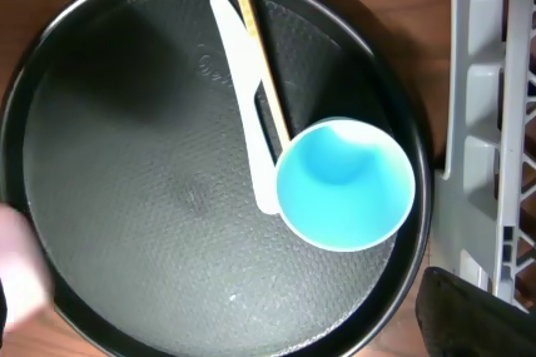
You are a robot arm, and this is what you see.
[request] Is the utensil at (241, 49) right of the gripper or left of it? Format: JSON
[reply] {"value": "right"}
[request] Is the round tray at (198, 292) right of the gripper or left of it? Format: JSON
[reply] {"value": "left"}
[request] Given the gripper's current pointing direction, how far ahead of the fingertips is the round tray? In inches, please. Format: JSON
[reply] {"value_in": 8.2}
[request] How much approach distance remains between the fingertips and the utensil at (241, 49)? In inches, please. Format: JSON
[reply] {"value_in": 9.2}
[request] How much up or down, in tool terms, separates the jaws' aim from the utensil at (241, 49)? In inches, please. Format: JSON Positive means down.
[reply] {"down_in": -0.7}
